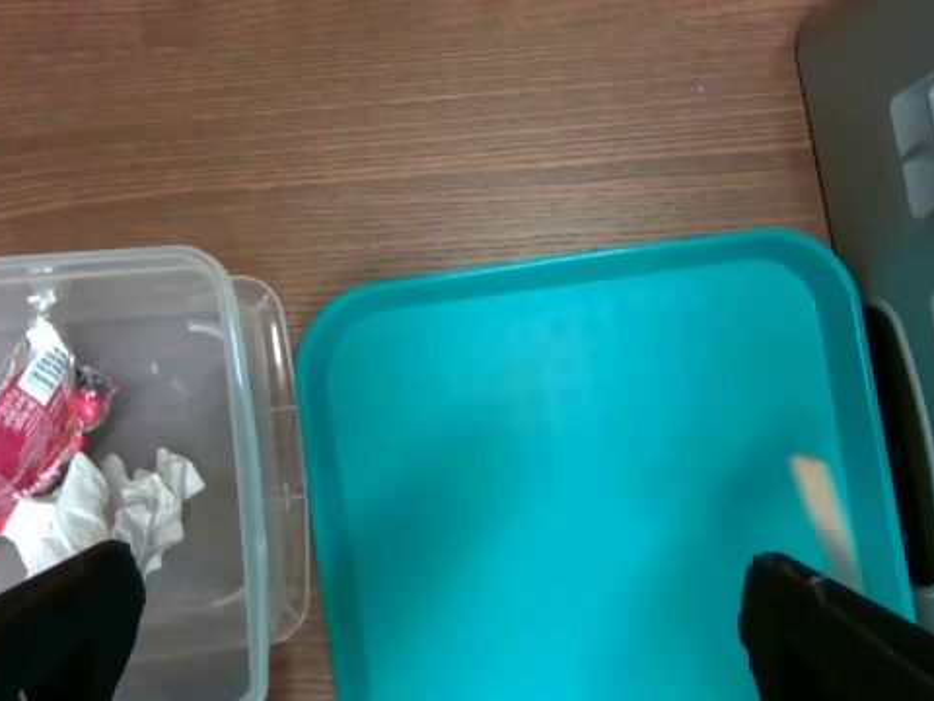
The forward offset of the teal tray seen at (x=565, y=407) from the gripper's fingertips along the gripper's axis is 9 inches.
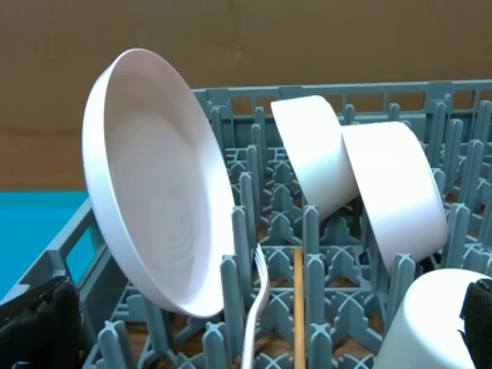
The forward offset of the fork from the gripper's fingertips along the gripper's axis is 5 inches.
